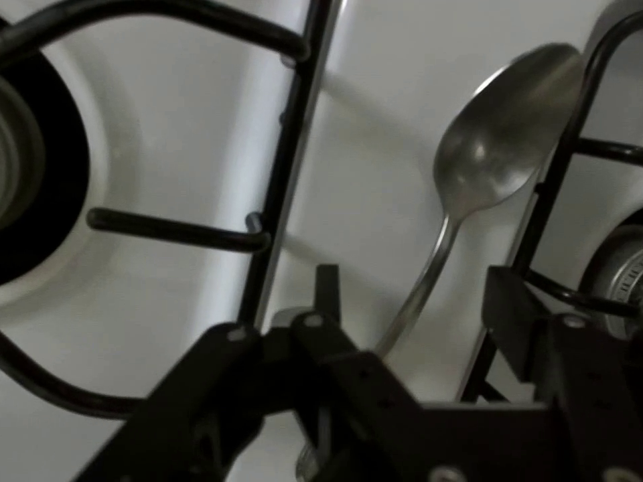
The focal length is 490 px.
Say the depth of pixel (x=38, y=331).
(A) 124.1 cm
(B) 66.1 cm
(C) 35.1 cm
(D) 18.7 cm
D

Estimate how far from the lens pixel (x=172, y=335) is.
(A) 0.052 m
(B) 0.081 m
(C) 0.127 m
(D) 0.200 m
D

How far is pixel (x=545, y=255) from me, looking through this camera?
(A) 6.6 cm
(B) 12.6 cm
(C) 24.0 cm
C

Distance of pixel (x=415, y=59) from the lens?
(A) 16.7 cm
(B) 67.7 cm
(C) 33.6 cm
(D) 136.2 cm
A

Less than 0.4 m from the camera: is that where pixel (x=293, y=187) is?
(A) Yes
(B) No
A

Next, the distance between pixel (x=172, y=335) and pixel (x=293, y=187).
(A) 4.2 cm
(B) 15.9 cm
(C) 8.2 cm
C

